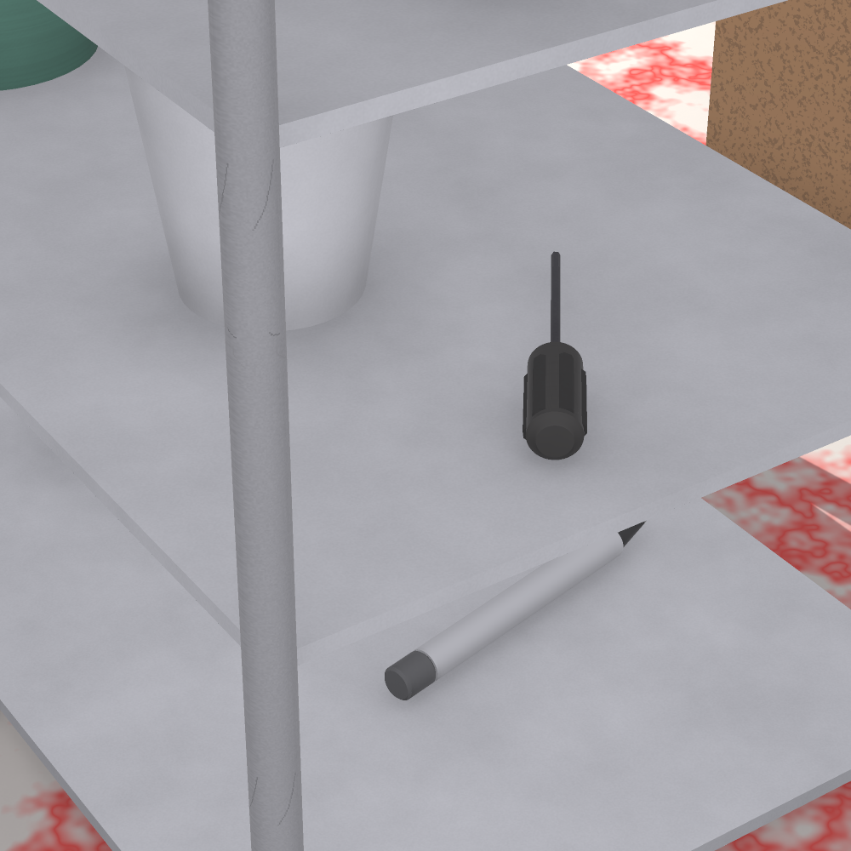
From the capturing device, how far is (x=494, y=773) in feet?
2.614

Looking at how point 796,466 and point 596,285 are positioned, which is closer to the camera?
point 596,285

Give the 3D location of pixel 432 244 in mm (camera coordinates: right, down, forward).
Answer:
(3, -63, 795)

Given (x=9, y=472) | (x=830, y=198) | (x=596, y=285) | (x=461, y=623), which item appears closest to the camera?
(x=596, y=285)

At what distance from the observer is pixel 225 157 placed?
1.700 feet

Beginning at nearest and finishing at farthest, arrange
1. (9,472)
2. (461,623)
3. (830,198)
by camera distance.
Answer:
(461,623)
(9,472)
(830,198)

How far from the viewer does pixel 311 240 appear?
72.5 cm

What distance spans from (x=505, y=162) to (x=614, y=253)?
0.078 meters

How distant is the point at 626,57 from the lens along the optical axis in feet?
4.297

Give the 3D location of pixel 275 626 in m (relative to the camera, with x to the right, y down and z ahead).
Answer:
(-0.039, 0.052, 0.591)

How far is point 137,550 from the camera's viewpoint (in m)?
0.904

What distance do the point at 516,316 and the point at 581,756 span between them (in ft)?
0.531

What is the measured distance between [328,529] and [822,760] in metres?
0.240

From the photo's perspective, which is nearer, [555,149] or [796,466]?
[555,149]

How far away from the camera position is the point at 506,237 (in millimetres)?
800

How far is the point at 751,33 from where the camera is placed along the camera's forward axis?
113.2 centimetres

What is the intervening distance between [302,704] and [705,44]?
0.628 meters

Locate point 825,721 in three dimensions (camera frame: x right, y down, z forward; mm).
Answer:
(144, 106, 820)

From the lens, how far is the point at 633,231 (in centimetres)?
80.4

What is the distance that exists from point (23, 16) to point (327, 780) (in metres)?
0.320

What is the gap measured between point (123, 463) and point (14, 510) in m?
0.257

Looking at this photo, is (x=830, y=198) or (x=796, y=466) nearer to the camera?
(x=796, y=466)

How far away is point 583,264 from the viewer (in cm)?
78.4
